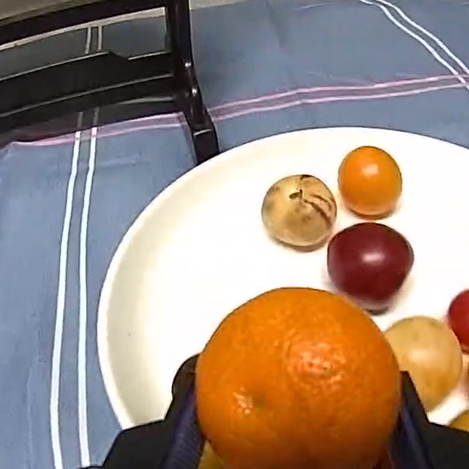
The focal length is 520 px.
would the tan fruit located at (300,207) be more than 0.02 m across
[a] No
[b] Yes
b

So how far away from us is the white plate located at (197,253) in this picture?
[a] 1.40 m
[b] 0.81 m
[c] 0.47 m
[d] 0.27 m
d

Which sits closer to the camera, the tan fruit located at (300,207) or the orange located at (295,376), in this frame?
[a] the orange
[b] the tan fruit
a

